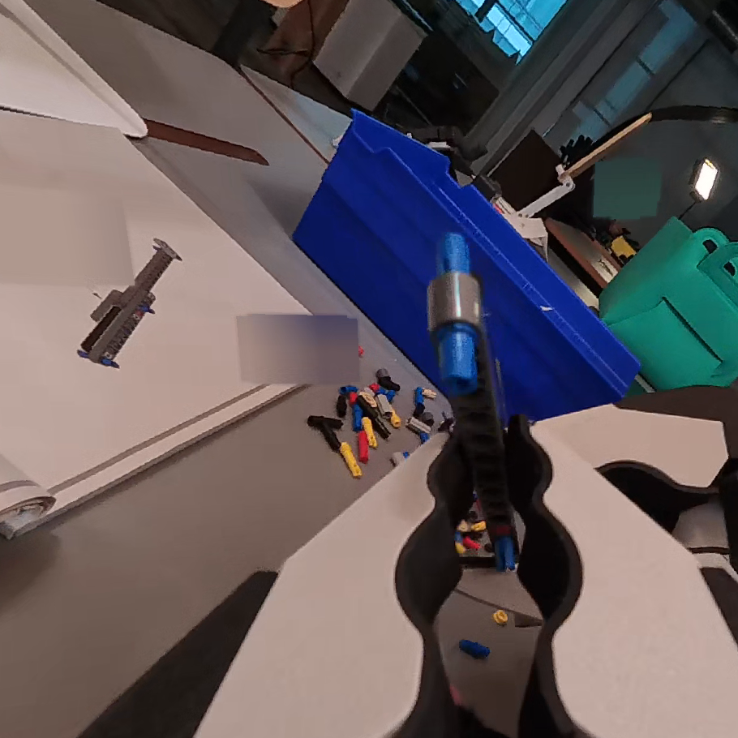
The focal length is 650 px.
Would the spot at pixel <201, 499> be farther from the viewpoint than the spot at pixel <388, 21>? no
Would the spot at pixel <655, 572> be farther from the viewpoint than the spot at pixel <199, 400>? no
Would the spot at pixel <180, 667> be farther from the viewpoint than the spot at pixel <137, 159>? no
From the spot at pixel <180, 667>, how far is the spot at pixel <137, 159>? ~17.1 inches
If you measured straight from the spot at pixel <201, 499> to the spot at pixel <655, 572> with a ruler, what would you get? ~8.4 inches
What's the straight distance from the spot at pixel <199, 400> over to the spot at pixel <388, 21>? ~215.4 inches
